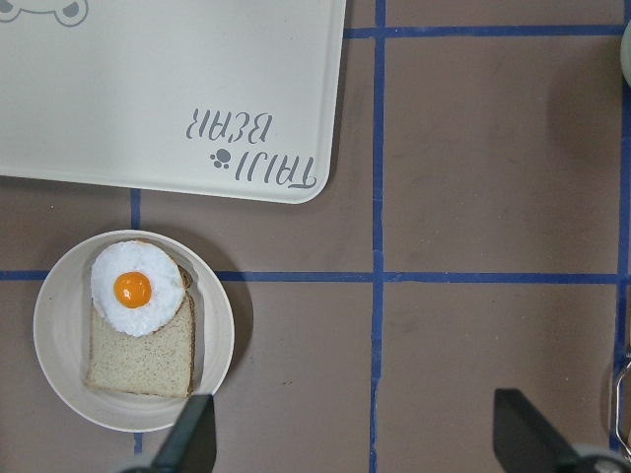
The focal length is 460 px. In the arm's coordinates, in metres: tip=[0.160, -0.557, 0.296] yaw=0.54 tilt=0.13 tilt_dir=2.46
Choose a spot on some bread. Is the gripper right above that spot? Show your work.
Bread: pixel (152, 364)
Spot straight below the gripper: (344, 298)
Error right in the picture ≈ -0.192 m
Error up in the picture ≈ -0.061 m
Picture right, in the arm's axes = (cos(yaw), sin(yaw)) = (cos(0.54), sin(0.54)) = (0.858, 0.514)
Picture up, in the arm's axes = (-sin(yaw), cos(yaw)) = (-0.514, 0.858)
Move = error right · picture right + error up · picture up = -0.192 · (0.858, 0.514) + (-0.061) · (-0.514, 0.858) = (-0.133, -0.151) m
New position = tip + move = (0.160, -0.557) + (-0.133, -0.151) = (0.027, -0.708) m
Distance to move = √((-0.133)² + (-0.151)²) = 0.201 m
Lined up (within 0.02 m)? 0.201 ≥ 0.02, so no
